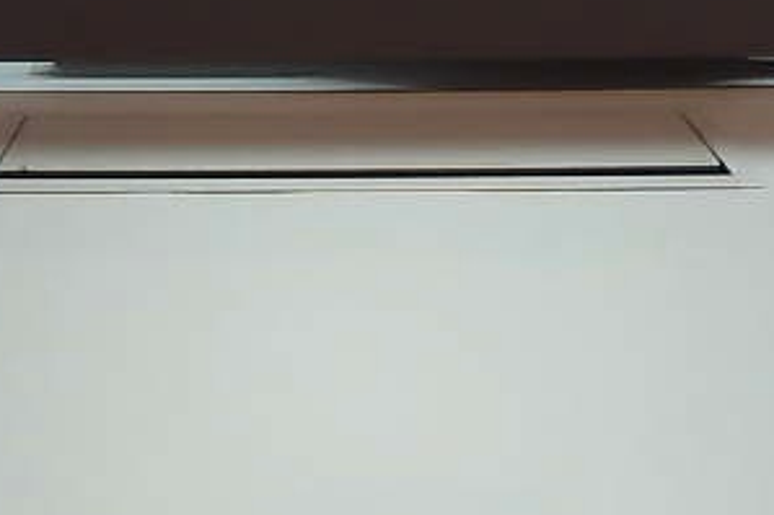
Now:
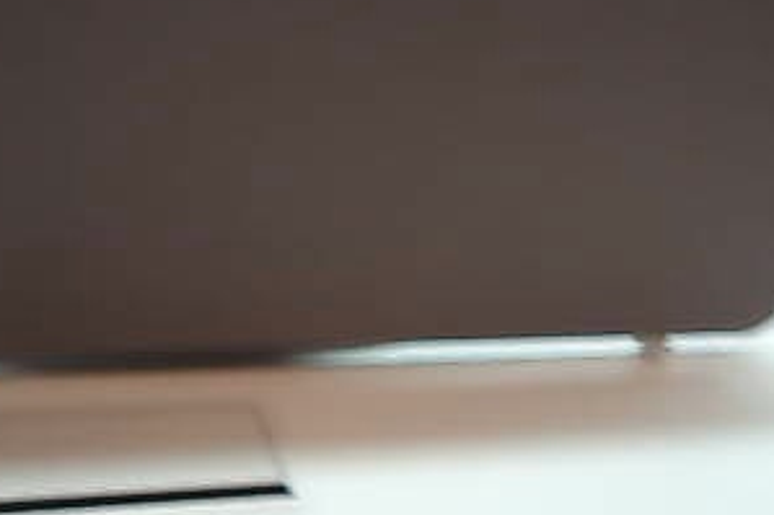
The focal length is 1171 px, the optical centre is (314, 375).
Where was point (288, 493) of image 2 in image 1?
[743, 178]
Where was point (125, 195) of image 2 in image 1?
out of view
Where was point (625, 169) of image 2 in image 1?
out of view
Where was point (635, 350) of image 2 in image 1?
out of view
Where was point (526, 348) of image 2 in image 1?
out of view
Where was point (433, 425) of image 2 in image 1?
out of view
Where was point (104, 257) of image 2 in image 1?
out of view
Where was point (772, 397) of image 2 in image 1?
out of view
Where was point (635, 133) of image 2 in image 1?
out of view
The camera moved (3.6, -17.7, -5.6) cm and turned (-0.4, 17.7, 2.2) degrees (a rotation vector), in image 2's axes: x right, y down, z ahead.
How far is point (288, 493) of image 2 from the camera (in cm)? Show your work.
Match in image 1: (743, 178)
Lens distortion: small
With the camera's turn undone = (743, 178) rotated by (0.4, -17.7, -2.2) degrees = (356, 173)
Parallax in y = 173 − 493 = -320 px
Pixels from centre = 173 − 375 = -202 px
Depth = (focal length × move down − pixels from centre × move ahead) ÷ parallax = (1171 × (-17.7) − (-202) × (-5.6)) ÷ (-320) = (-20726.7 − 1131.2) ÷ (-320) = -21857.9 ÷ (-320) = 68.3 cm
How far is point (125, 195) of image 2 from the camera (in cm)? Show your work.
Match in image 1: out of view, so can't triangulate
Depth ≈ 68.2 cm
